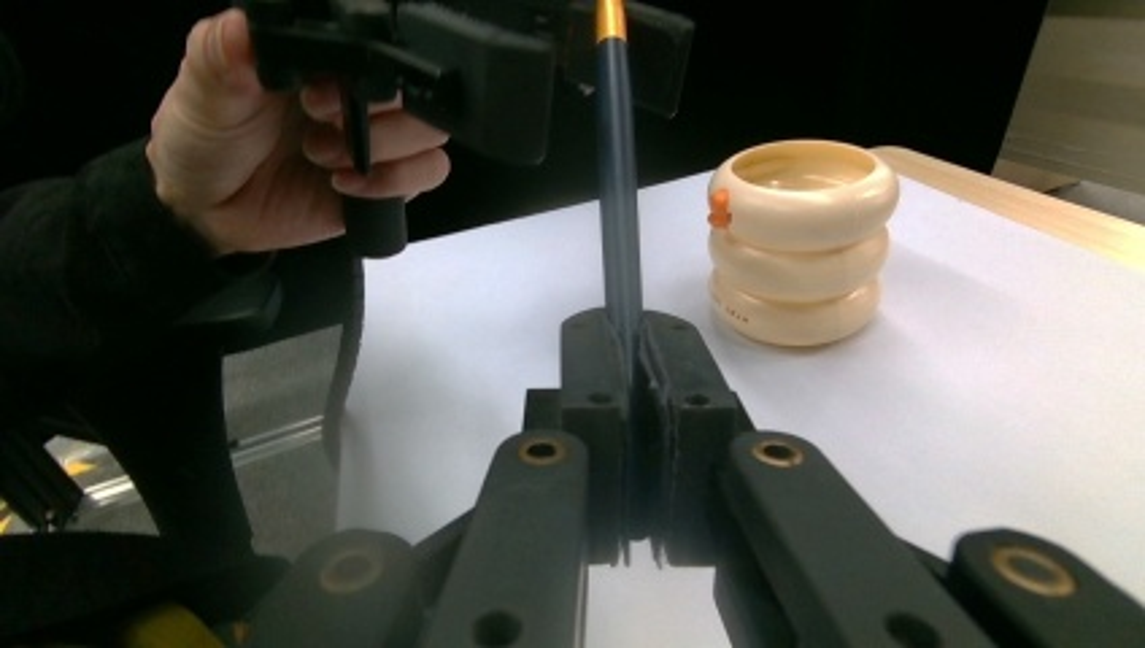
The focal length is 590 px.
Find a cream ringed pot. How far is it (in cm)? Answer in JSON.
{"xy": [800, 193], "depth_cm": 30.0}
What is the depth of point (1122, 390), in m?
0.287
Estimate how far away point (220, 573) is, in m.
0.389
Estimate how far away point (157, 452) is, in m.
0.443
